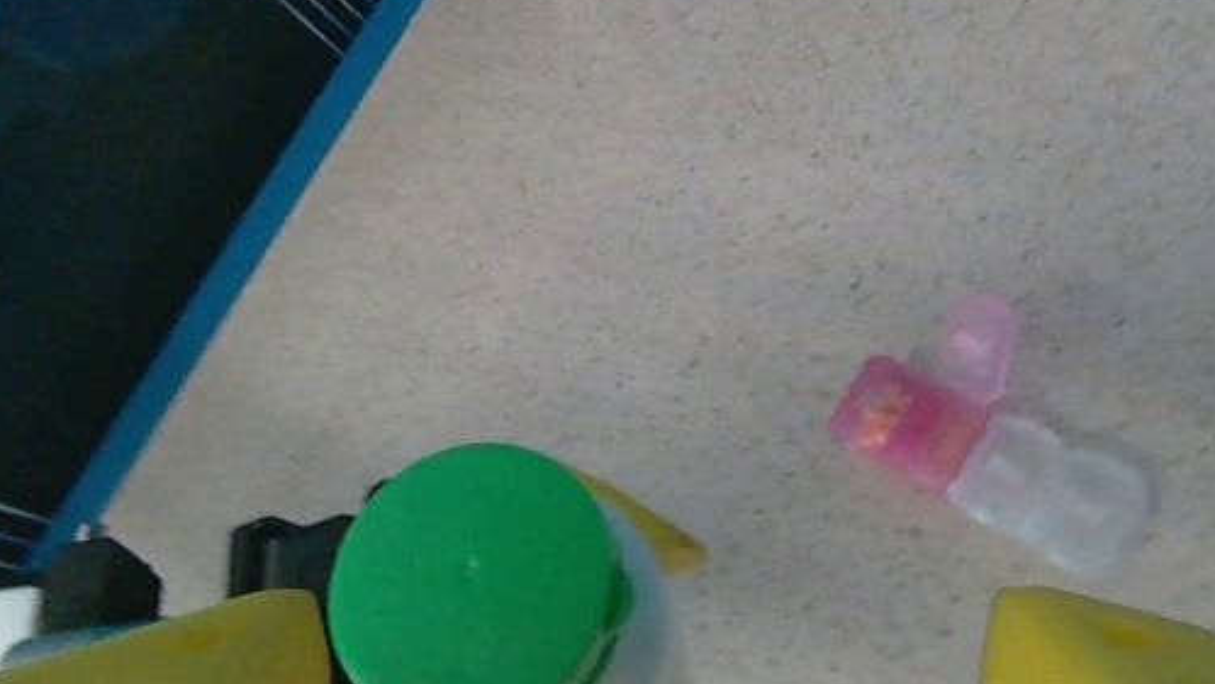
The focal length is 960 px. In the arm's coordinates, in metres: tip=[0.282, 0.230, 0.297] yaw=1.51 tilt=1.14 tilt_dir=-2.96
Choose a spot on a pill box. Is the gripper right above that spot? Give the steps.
Pill box: at (999, 463)
Spot straight below the gripper: below the image
Offset right in the image: about 0.009 m
Offset up in the image: about 0.122 m
Image right, in the arm's axes = (cos(yaw), sin(yaw)) = (cos(1.51), sin(1.51)) = (0.061, 0.998)
Image up, in the arm's axes = (-sin(yaw), cos(yaw)) = (-0.998, 0.061)
Move = offset right * image right + offset up * image up = 0.009 * (0.061, 0.998) + 0.122 * (-0.998, 0.061) = (-0.121, 0.016) m
Goal = tip + move = (0.282, 0.230) + (-0.121, 0.016) = (0.161, 0.246) m
Distance to move = sqrt((-0.121)^2 + 0.016^2) = 0.122 m
Lined up (within 0.02 m)? 0.122 >= 0.02, so no
